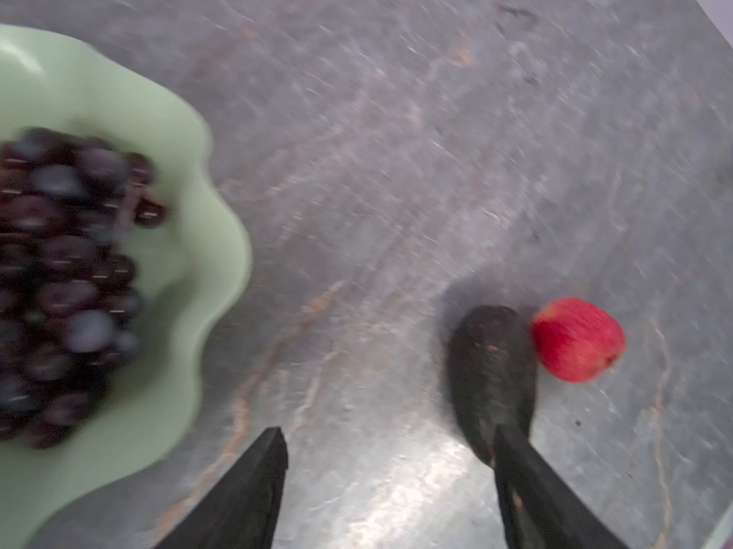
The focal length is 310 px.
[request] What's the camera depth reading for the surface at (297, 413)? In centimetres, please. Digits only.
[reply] 20.1
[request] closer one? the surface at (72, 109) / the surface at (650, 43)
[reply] surface at (72, 109)
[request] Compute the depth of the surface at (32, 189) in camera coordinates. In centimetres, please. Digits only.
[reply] 15.0
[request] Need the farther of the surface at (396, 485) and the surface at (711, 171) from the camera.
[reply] surface at (711, 171)
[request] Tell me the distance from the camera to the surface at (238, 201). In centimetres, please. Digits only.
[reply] 22.1
